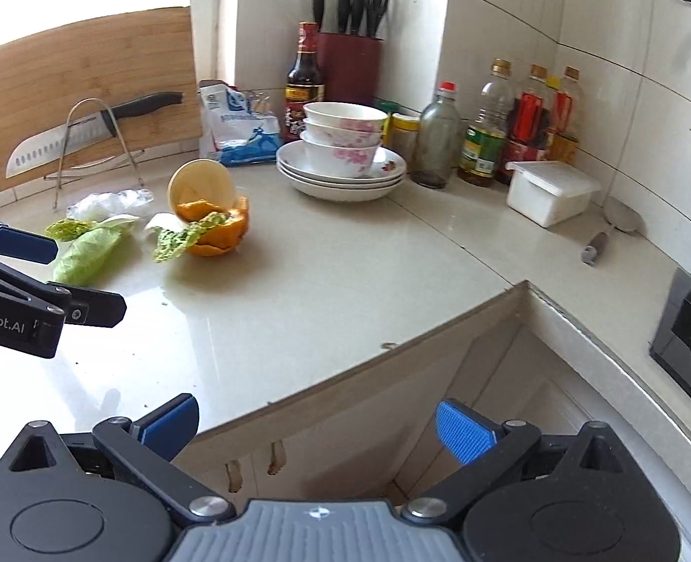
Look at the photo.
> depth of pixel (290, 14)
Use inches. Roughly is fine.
23 inches
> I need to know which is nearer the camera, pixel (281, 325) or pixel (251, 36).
pixel (281, 325)
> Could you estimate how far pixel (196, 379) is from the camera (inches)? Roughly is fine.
9 inches
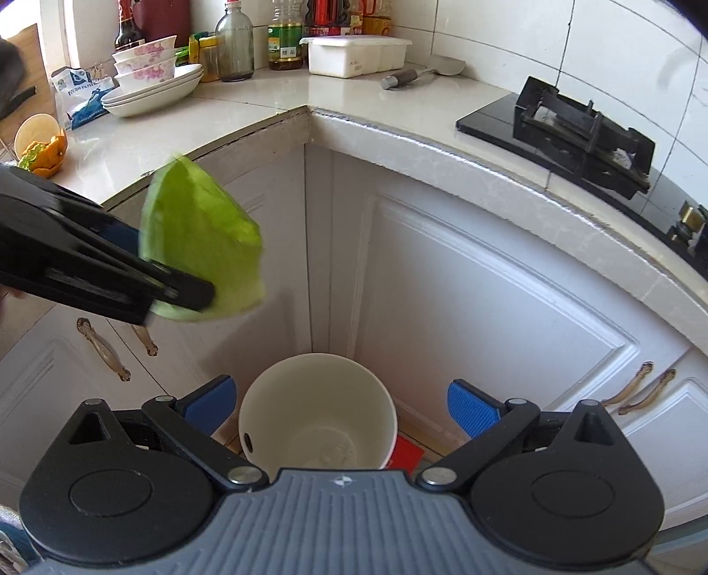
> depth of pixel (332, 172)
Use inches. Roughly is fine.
19 inches
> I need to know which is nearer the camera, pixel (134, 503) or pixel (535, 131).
pixel (134, 503)
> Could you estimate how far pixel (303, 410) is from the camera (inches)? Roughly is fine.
26 inches
